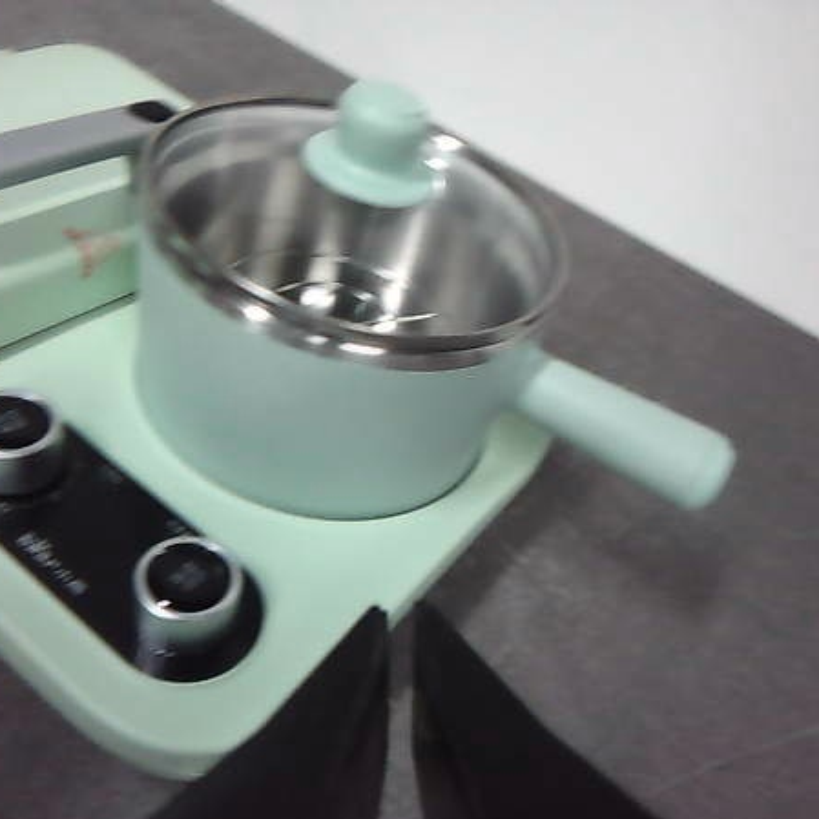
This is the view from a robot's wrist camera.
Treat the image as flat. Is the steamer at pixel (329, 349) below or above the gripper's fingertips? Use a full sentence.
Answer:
The steamer at pixel (329, 349) appears above the gripper's fingertips in the image.
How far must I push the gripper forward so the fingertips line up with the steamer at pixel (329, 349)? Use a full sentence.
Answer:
Measured along the approach axis, the fingertips are short of the steamer at pixel (329, 349) by 14.3 cm.
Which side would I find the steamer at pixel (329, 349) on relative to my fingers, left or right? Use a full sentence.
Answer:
From the hand's current position, the steamer at pixel (329, 349) is to the left.
